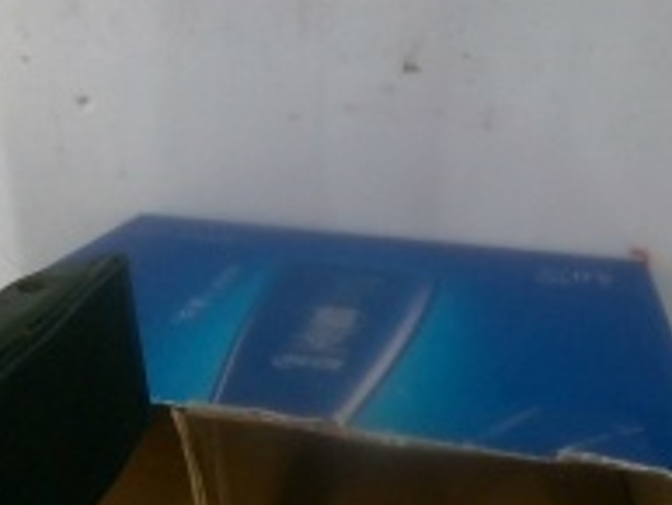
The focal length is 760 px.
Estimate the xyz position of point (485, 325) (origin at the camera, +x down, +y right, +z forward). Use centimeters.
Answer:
(2.7, 5.5, 27.0)

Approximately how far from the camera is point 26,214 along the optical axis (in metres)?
0.400

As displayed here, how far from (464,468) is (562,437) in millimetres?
147

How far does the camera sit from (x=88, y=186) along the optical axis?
386 mm

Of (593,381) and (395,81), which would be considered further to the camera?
(395,81)

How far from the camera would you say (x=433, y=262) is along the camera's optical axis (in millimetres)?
327

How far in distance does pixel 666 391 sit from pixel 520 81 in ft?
0.499

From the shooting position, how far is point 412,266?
323 mm

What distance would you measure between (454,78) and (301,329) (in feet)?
0.443

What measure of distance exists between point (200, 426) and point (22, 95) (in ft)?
0.713

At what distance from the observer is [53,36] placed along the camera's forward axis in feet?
1.190

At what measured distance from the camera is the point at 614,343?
0.849ft

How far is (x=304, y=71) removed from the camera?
0.341 metres

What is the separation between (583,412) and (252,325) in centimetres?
11.5

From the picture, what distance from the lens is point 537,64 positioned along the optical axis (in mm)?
316

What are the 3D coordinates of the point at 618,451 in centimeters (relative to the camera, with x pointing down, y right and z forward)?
(5.4, 7.6, 19.6)

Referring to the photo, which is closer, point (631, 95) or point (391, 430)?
point (391, 430)

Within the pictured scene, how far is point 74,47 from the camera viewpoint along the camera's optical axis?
362 mm

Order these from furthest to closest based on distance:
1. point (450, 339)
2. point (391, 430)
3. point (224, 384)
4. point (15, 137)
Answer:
point (15, 137)
point (450, 339)
point (224, 384)
point (391, 430)

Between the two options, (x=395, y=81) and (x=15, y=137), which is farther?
(x=15, y=137)

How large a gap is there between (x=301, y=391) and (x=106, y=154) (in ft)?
0.662

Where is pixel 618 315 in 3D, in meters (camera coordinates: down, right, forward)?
(0.024, 0.110, 0.282)

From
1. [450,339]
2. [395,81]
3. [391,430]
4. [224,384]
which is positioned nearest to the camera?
[391,430]
